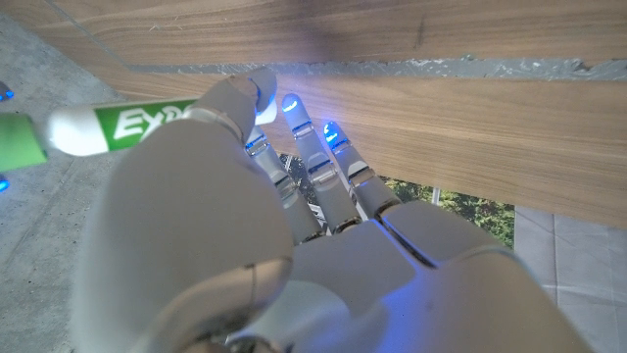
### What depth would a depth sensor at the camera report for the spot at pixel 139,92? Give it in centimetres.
Approximately 54.5 centimeters.

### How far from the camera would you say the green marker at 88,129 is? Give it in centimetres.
Maybe 7.9 centimeters.

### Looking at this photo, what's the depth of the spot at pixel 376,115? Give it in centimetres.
Estimated at 28.9 centimeters.

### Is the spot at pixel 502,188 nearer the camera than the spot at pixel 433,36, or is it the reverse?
Should be the spot at pixel 433,36.

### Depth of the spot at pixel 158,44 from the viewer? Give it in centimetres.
It's about 33.2 centimeters away.

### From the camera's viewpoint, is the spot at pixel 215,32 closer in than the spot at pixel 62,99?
Yes.

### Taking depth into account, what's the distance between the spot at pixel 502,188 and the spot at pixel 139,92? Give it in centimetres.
roughly 77.5 centimeters

